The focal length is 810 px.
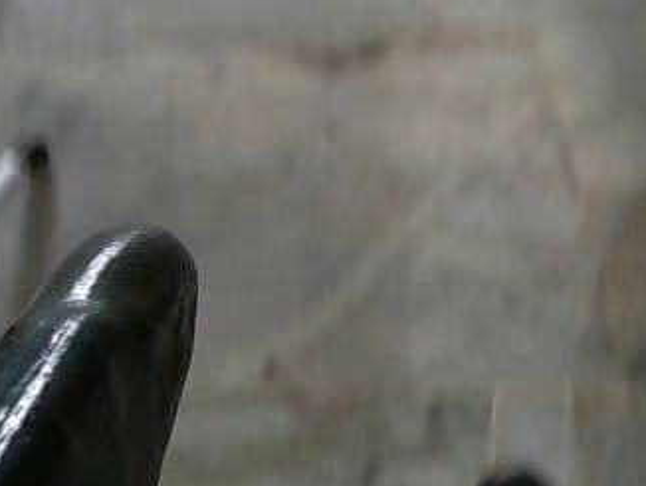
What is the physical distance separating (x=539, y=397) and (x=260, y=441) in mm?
226

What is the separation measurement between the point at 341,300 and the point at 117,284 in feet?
1.889

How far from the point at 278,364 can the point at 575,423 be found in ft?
0.792

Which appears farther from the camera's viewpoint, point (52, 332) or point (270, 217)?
point (270, 217)

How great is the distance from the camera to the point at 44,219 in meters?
0.707

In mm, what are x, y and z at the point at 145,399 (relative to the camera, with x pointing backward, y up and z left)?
(-82, -16, 17)

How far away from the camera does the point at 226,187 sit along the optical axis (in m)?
0.687

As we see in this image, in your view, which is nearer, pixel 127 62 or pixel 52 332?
pixel 52 332

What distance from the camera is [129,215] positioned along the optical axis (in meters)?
0.697

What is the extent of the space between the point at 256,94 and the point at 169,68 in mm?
82

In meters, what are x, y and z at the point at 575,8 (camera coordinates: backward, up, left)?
(-0.659, 0.199, -0.215)

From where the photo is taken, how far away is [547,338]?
624mm

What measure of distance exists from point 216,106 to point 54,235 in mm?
175

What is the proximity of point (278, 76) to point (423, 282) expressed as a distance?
0.217m

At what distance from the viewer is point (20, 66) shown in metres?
0.737

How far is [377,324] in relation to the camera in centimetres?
64.8

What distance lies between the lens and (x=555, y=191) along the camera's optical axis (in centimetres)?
64.0

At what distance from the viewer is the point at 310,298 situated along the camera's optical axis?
2.169 feet

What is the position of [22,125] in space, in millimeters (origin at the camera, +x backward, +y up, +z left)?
(-726, 102, 259)

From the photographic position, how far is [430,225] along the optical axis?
2.140ft
